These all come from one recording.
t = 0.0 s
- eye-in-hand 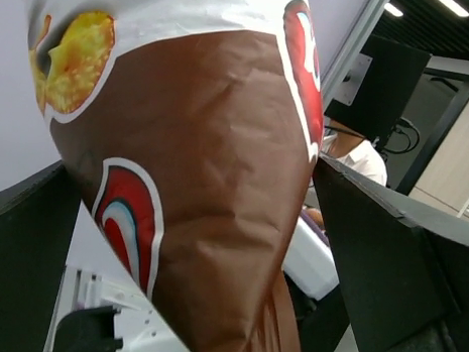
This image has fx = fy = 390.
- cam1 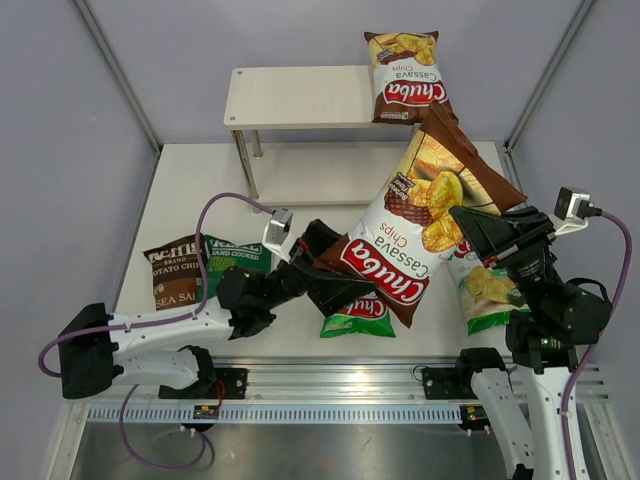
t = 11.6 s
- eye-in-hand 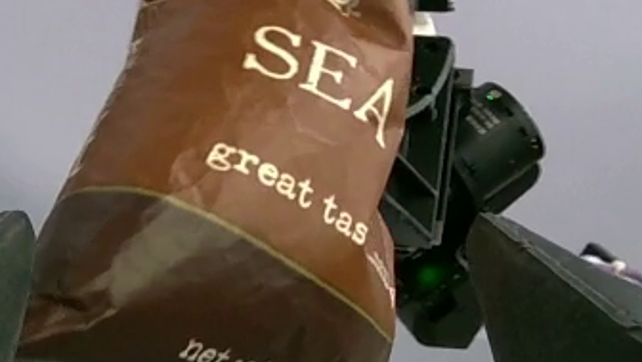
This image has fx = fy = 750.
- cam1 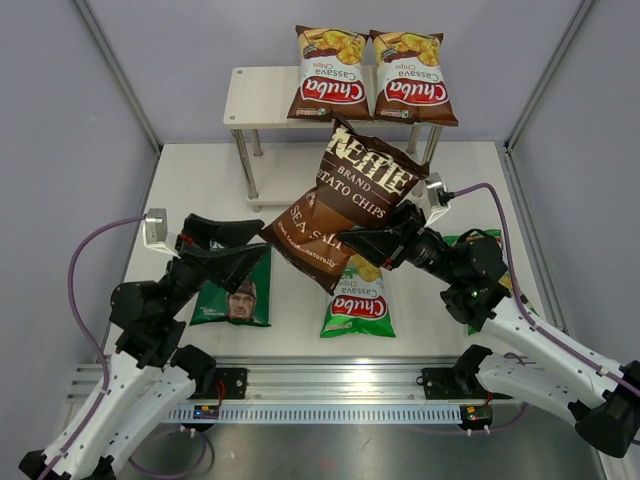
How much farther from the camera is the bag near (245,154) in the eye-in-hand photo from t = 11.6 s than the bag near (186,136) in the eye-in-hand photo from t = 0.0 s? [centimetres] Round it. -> 8 cm.
